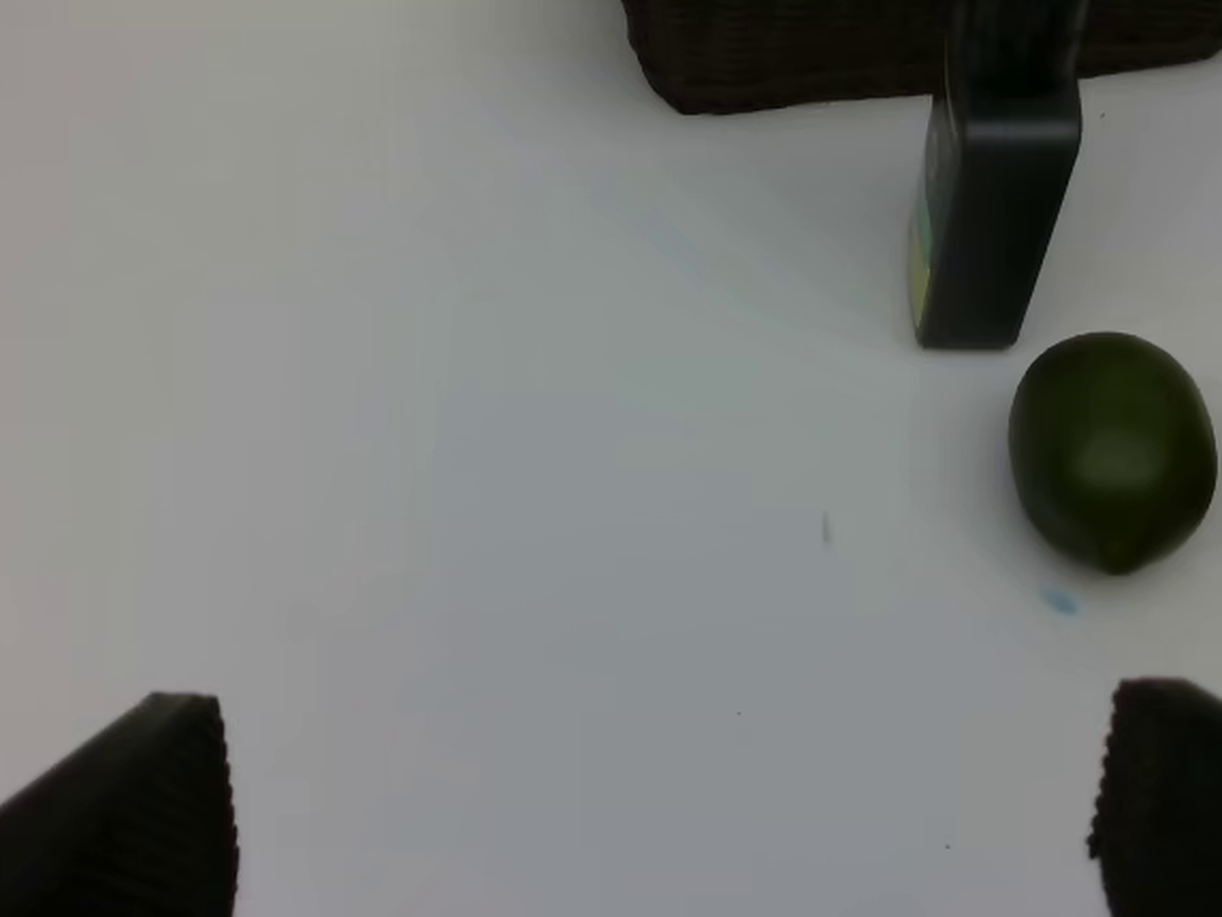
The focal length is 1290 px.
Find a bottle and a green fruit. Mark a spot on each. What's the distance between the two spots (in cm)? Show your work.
Bottle: at (1003, 143), depth ≈ 36.8 cm
Green fruit: at (1112, 431), depth ≈ 37.1 cm
Difference in the image plane ≈ 8.7 cm
Depth difference = 37.1 − 36.8 = 0.3 cm
Distance = √(difference in the image plane² + depth difference²) = √(8.7² + 0.3²) = 8.7 cm
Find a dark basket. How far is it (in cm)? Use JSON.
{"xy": [766, 1], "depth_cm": 46.1}
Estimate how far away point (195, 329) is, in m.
0.46
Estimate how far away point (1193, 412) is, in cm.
37.6
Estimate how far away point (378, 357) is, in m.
0.45
